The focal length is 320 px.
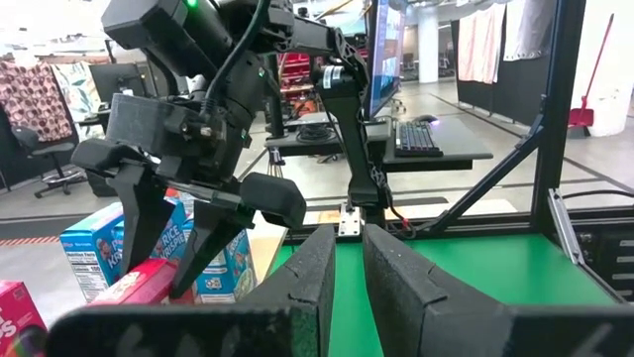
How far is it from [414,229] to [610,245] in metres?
0.41

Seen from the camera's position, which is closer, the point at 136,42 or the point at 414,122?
the point at 136,42

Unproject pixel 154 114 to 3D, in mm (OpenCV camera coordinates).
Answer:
(-101, -41, 194)

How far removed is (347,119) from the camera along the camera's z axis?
1.874ft

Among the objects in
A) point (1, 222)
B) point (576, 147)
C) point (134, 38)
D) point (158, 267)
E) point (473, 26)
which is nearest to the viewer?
point (134, 38)

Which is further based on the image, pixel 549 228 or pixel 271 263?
pixel 549 228

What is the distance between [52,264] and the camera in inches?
97.17

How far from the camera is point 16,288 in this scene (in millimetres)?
250

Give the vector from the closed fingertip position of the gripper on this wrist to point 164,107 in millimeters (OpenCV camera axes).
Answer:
(-104, -64, 84)

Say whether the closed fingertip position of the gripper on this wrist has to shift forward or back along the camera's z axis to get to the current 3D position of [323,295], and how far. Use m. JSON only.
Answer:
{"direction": "back", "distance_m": 0.045}

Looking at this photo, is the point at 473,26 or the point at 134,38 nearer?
the point at 134,38

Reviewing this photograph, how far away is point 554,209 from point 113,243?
76.3cm

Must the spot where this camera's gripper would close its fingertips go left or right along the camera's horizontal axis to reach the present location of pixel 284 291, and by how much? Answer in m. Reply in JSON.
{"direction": "left", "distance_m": 0.017}

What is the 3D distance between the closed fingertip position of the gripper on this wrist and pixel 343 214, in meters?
0.74

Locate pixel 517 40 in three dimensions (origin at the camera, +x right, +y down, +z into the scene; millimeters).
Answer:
(2700, -1928, 4336)

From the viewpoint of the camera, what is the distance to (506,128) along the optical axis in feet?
15.32

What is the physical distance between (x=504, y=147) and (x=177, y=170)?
14.137ft

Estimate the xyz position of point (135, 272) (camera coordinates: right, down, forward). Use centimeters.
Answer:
(-13.4, 6.6, 23.1)

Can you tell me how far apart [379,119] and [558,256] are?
0.82 metres

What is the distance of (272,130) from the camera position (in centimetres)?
124.0

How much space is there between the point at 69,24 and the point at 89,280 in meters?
5.78

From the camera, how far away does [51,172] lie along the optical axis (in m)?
4.58

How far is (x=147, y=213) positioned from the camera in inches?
9.95

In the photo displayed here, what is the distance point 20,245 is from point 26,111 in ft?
7.86

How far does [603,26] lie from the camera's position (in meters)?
3.69

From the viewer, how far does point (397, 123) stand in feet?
4.83

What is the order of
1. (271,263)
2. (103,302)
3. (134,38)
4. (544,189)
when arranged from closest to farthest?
(103,302), (134,38), (271,263), (544,189)
